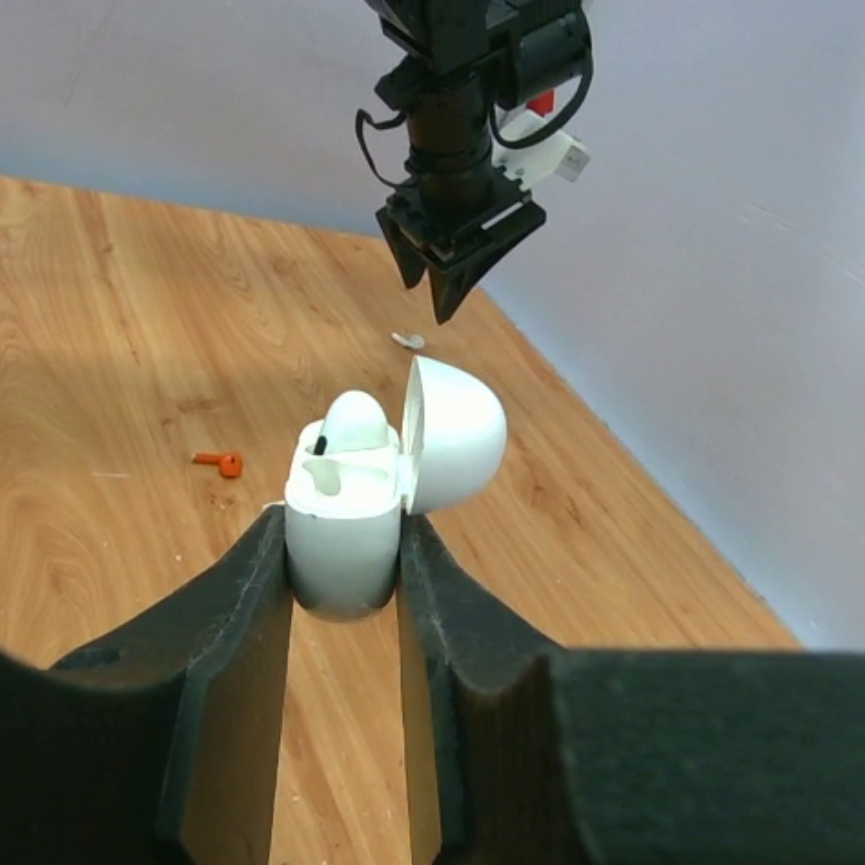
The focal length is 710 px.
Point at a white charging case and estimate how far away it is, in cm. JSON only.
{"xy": [376, 474], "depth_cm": 12.8}
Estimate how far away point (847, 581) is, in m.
0.567
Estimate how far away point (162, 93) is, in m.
0.686
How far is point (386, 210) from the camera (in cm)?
56.9
